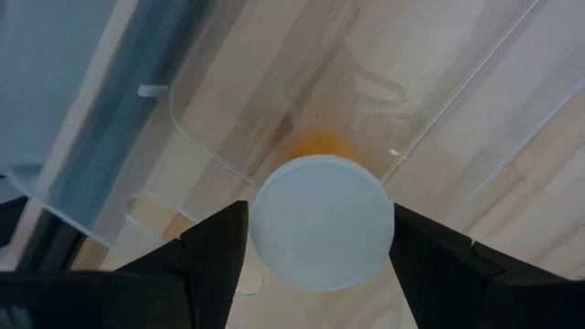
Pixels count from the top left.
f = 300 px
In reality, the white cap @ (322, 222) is 4.1 cm wide.
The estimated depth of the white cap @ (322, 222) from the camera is 8.3 cm.
